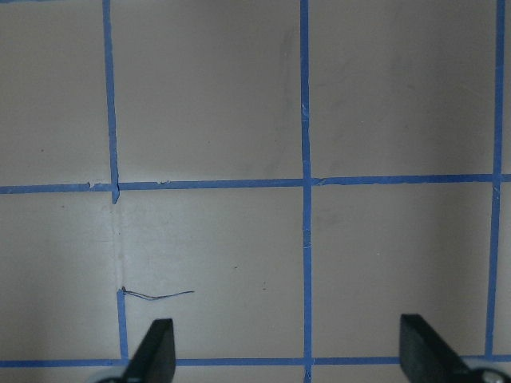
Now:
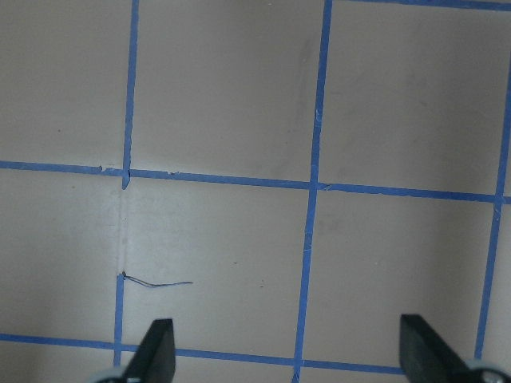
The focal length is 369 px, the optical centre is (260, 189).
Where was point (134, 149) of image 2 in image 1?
[121, 162]
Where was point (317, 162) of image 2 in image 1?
[308, 157]
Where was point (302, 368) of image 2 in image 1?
[313, 366]
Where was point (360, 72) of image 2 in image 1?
[344, 61]
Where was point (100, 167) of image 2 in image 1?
[88, 183]
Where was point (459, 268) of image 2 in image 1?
[462, 251]
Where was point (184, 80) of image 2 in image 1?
[165, 86]
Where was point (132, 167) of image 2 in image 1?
[120, 180]
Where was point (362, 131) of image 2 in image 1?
[351, 121]
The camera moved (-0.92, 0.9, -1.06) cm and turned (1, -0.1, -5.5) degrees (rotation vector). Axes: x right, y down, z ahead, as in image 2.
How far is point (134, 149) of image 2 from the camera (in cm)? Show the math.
Match in image 1: (121, 162)
Lens distortion: small
Without the rotation = (121, 162) rotated by (-1, 0.1, 5.5) degrees = (125, 155)
Shift in x = 125 - 134 = -9 px, too small to triangulate
Estimated depth: about 48.4 cm
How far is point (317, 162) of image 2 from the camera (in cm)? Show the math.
Match in image 1: (308, 157)
Lens distortion: small
Without the rotation = (308, 157) rotated by (-1, 0.1, 5.5) degrees = (311, 168)
Shift in x = 311 - 317 = -6 px, too small to triangulate
Estimated depth: about 47.9 cm
